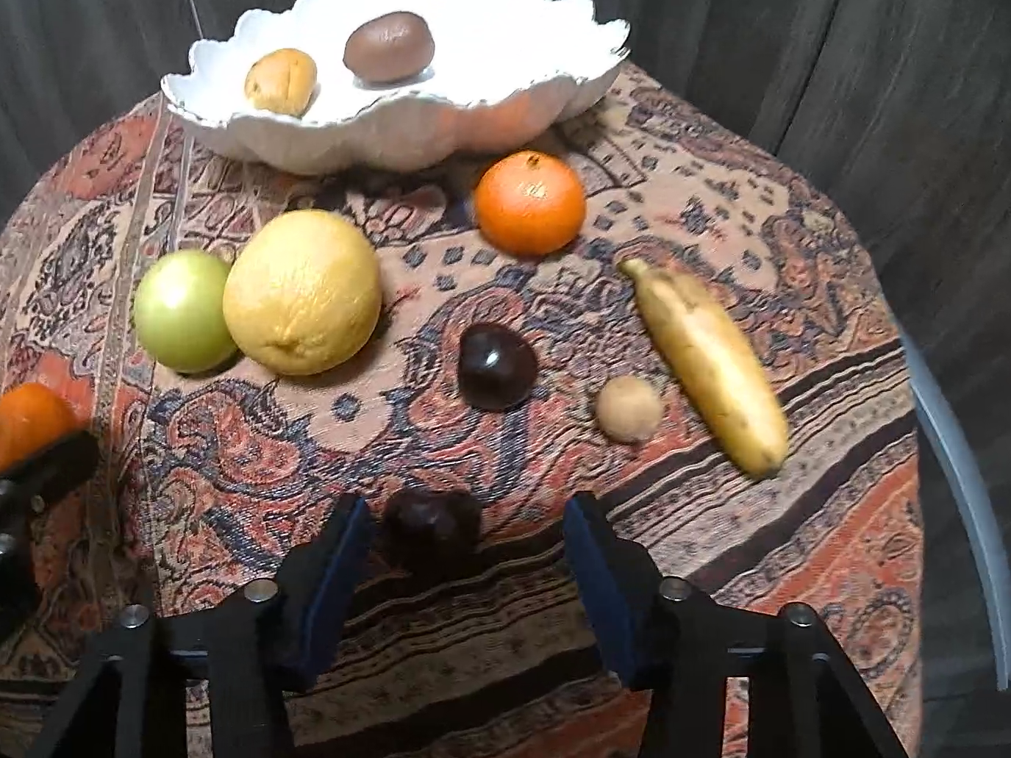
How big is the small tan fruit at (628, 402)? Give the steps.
Real span ≈ 2.2 cm
Edge pixels: (628, 375), (628, 444)
Span in pixels = 444 − 375 = 69 px
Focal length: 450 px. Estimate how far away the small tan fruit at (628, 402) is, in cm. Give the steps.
Depth = focal length × real span ÷ span in pixels = 450 × 2.2 ÷ 69 = 14.3 cm
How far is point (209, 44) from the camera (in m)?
0.215
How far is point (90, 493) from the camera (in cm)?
13.3
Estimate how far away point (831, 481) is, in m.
0.136
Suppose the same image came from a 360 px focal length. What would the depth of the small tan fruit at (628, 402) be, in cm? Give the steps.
Depth = focal length × real span ÷ span in pixels = 360 × 2.2 ÷ 69 = 11.5 cm
